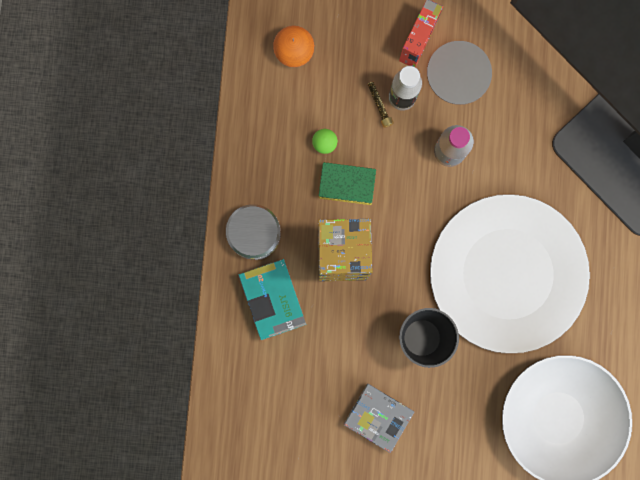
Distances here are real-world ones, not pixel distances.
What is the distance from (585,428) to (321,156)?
1.957ft

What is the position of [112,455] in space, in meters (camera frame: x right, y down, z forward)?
(-0.516, 0.536, 2.494)

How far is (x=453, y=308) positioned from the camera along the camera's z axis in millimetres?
1574

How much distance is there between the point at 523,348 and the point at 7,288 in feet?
4.836

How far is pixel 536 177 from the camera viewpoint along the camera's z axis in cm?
160.9

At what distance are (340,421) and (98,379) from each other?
43.83 inches

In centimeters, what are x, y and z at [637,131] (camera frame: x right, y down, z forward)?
(47.7, -16.3, 150.5)

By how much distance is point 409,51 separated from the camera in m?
1.554

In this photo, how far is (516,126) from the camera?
1.617m

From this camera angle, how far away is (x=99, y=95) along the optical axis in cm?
258.5

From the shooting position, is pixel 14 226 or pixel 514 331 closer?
pixel 514 331

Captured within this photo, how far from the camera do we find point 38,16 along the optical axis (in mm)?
2606

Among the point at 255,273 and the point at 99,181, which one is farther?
the point at 99,181

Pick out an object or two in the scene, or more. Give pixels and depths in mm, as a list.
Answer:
- can (253,231): 1564 mm
- box (345,249): 1410 mm

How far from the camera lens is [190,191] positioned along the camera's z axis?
2.561 m

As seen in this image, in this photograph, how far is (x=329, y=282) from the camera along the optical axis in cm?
159.1

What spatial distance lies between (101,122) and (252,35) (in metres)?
1.050
